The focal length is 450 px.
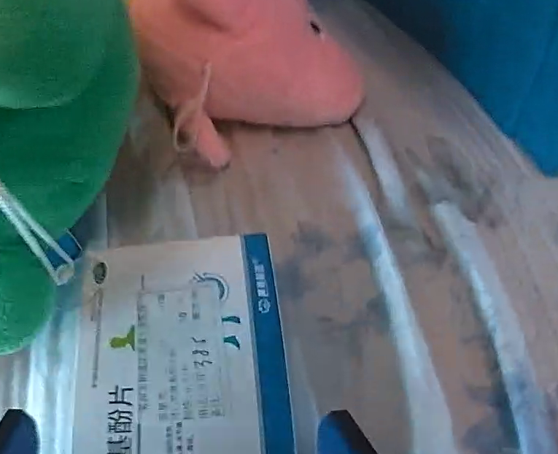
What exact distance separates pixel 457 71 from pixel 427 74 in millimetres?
20

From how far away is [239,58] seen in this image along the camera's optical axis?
179 mm

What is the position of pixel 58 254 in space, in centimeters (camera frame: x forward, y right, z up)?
(13.4, -7.1, -0.8)

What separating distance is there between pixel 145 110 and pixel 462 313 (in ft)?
0.58

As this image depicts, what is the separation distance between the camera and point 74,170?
0.12 meters

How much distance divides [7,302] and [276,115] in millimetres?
138

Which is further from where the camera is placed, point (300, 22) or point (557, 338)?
point (300, 22)

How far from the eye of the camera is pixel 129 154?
0.21 meters

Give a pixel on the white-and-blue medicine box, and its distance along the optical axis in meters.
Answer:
[188, 417], 0.124 meters

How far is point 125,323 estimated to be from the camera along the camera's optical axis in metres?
0.14

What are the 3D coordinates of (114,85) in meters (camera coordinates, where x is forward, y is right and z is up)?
(0.122, -0.046, 0.043)

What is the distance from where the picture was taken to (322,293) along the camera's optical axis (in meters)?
0.16

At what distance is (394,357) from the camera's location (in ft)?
0.49

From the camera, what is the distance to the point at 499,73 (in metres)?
0.21

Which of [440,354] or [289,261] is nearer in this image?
[440,354]

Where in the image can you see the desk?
(516, 271)

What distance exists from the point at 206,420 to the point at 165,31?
0.509ft

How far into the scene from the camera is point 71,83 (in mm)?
100

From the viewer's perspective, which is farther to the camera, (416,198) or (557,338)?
(416,198)
